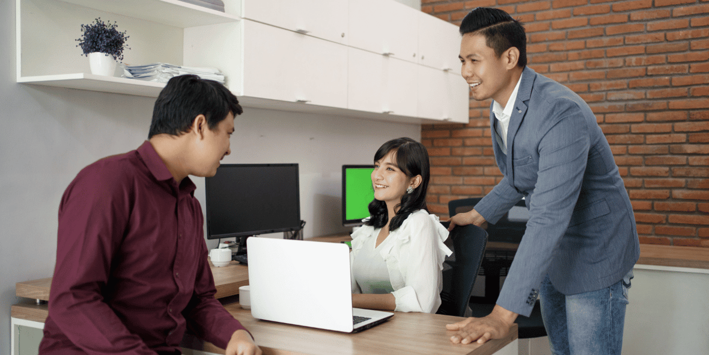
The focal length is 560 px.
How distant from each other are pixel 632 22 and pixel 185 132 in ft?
11.6

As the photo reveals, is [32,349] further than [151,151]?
Yes

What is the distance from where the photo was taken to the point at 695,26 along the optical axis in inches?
143

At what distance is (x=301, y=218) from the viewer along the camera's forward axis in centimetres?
338

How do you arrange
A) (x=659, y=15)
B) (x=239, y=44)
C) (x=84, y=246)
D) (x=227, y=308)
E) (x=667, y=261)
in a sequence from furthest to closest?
(x=659, y=15), (x=667, y=261), (x=239, y=44), (x=227, y=308), (x=84, y=246)

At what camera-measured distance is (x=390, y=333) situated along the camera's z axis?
4.91 ft

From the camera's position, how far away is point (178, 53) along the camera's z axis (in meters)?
2.62

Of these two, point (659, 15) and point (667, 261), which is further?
point (659, 15)

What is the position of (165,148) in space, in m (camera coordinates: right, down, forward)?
(-0.45, -0.07, 1.33)

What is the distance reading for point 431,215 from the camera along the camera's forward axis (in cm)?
207

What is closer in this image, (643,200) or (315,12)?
(315,12)

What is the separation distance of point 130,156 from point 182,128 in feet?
0.44

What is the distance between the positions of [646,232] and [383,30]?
2235mm

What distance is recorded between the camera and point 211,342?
4.72ft

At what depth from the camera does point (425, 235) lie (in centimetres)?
190

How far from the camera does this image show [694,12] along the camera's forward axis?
3.64m

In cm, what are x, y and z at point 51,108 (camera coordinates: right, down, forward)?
(-115, -26, 213)

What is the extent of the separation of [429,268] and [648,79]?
2.78m

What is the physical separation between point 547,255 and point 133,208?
1003 millimetres

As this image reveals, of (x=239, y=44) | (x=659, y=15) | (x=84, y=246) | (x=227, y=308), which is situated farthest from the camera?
(x=659, y=15)

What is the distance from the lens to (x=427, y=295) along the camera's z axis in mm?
1812

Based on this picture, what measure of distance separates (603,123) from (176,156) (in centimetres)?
341

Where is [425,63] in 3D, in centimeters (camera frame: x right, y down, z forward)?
(49, -78, 386)
